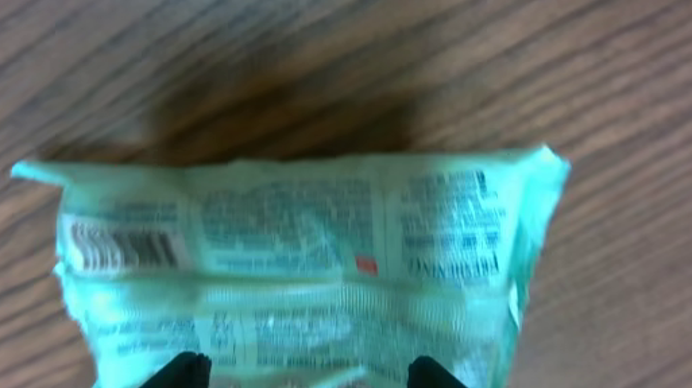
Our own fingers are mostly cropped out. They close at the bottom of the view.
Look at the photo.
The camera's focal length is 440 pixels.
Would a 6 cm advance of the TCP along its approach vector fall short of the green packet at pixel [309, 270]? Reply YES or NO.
NO.
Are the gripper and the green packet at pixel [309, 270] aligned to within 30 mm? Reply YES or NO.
YES.
